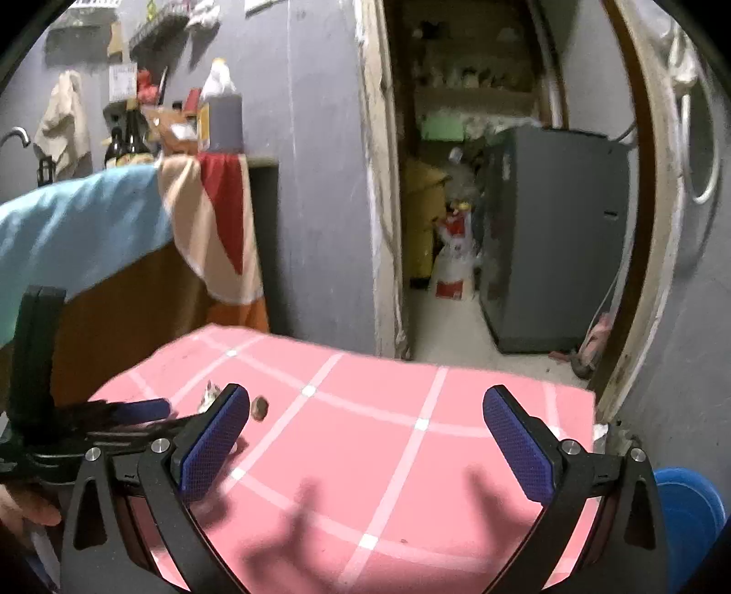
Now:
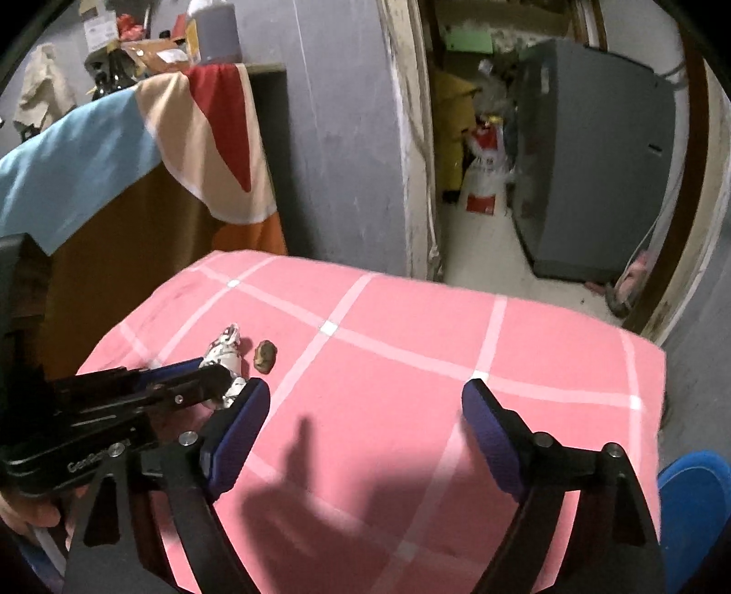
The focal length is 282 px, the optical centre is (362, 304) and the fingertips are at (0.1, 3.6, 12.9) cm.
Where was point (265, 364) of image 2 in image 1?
[259, 413]
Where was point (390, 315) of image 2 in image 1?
[357, 382]
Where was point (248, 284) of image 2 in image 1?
[244, 354]
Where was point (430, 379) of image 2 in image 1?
[393, 429]
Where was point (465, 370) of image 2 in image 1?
[423, 422]
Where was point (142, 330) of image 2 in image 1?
[153, 380]
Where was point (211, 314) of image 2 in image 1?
[214, 374]
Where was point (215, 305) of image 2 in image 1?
[217, 368]
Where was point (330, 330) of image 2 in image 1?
[310, 392]
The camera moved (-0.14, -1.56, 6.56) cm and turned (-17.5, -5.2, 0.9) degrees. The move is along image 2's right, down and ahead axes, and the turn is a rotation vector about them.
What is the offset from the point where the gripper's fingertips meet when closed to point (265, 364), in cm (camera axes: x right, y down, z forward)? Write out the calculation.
Match in image 1: (259, 413)
Lens distortion: too large to triangulate
Depth: about 17.4 cm
Right of the camera: about -6.4 cm
Down from the camera: about 3.9 cm
From the fingertips = (right, down, depth) - fingertips = (-6.4, 3.9, 17.4) - (0.1, 3.6, 12.9) = (-6.5, 0.3, 4.5) cm
Between the fingers? no
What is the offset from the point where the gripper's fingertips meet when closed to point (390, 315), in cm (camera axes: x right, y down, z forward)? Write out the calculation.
Match in image 1: (357, 382)
Lens distortion: too large to triangulate
Depth: about 19.8 cm
Right of the camera = (x - centre x) * depth / focal length = (390 - 362) * 19.8 / 282 = 2.0 cm
Down from the camera = (y - centre y) * depth / focal length = (315 - 304) * 19.8 / 282 = 0.8 cm
From the fingertips = (right, down, depth) - fingertips = (2.0, 0.8, 19.8) - (0.1, 3.6, 12.9) = (1.9, -2.8, 6.9) cm
Between the fingers? no
